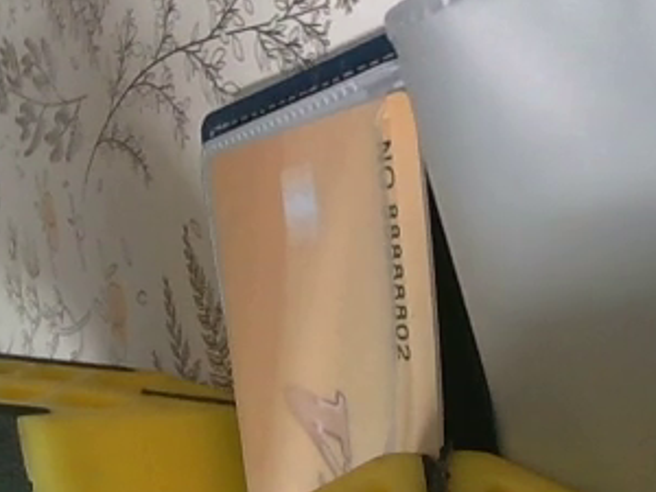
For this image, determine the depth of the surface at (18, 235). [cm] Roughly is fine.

~30 cm

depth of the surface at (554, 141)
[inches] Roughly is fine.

~3 in

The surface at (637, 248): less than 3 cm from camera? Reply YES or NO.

NO

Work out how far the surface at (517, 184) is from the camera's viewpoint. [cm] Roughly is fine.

~8 cm

